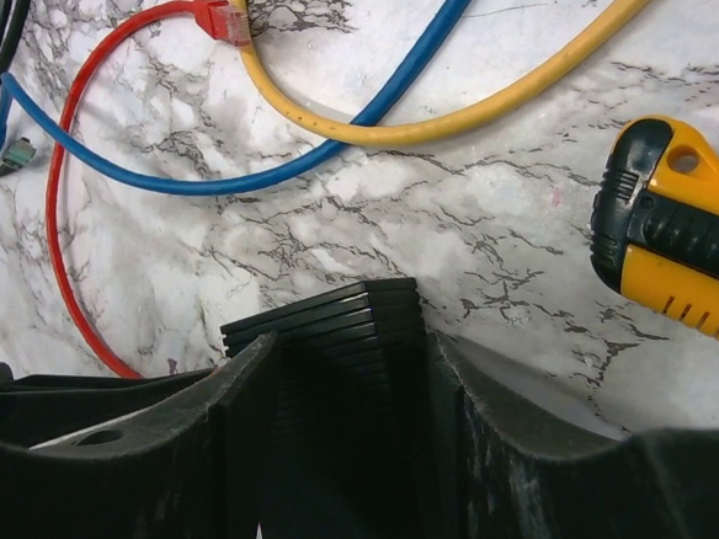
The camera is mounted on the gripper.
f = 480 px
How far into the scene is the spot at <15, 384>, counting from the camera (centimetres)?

18.8 cm

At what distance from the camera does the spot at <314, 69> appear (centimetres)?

18.3 cm

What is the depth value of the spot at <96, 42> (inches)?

11.0 in

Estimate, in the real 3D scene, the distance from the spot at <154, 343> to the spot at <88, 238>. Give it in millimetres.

88 mm

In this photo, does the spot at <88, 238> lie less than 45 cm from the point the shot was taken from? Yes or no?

yes

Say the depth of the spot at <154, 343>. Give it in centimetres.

24.4 cm

